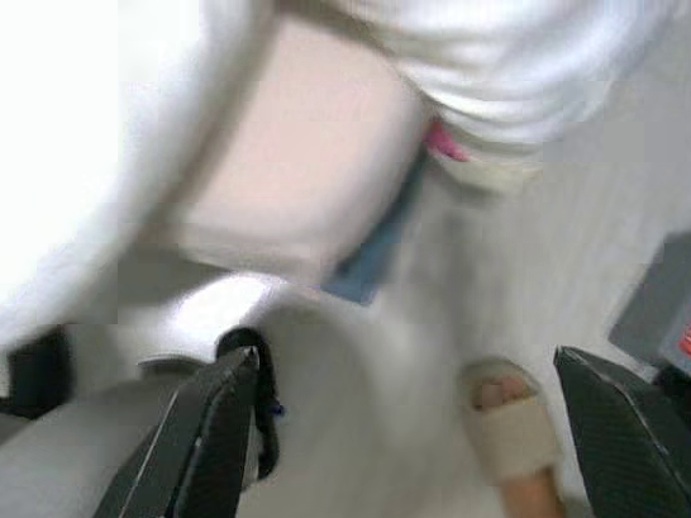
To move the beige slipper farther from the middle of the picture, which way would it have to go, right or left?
Right
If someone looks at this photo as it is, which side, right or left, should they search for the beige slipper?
Right
